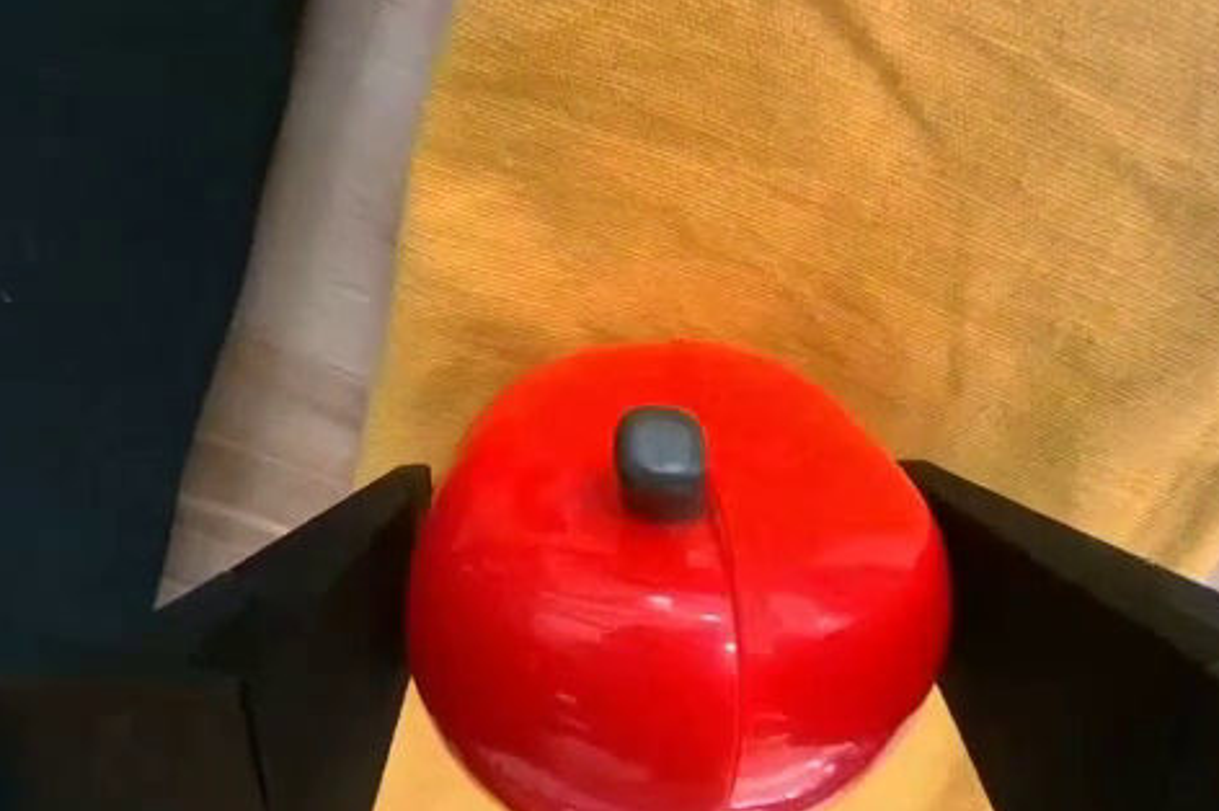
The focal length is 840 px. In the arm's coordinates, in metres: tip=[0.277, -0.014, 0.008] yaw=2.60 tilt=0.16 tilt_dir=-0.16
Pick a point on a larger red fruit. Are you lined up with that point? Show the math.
Larger red fruit: at (683, 587)
Where the gripper would land: (672, 499)
Offset right in the image ~ 0.003 m
Offset up in the image ~ 0.013 m, ignoring height (the point only appears below the landing spot because of the viewpoint)
Image right, in the arm's axes = (cos(yaw), sin(yaw)) = (cos(2.60), sin(2.60)) = (-0.857, 0.516)
Image up, in the arm's axes = (-sin(yaw), cos(yaw)) = (-0.516, -0.857)
Move = offset right * image right + offset up * image up = 0.003 * (-0.857, 0.516) + 0.013 * (-0.516, -0.857) = (-0.009, -0.010) m
Target = tip + move = (0.277, -0.014) + (-0.009, -0.010) = (0.268, -0.024) m
Distance to move = sqrt((-0.009)**2 + (-0.010)**2) = 0.013 m
Lined up (within 0.02 m)? 0.013 < 0.02, so yes
